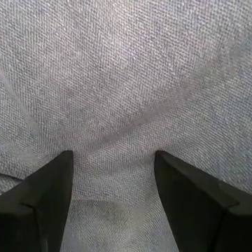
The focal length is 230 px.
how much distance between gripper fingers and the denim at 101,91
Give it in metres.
0.037

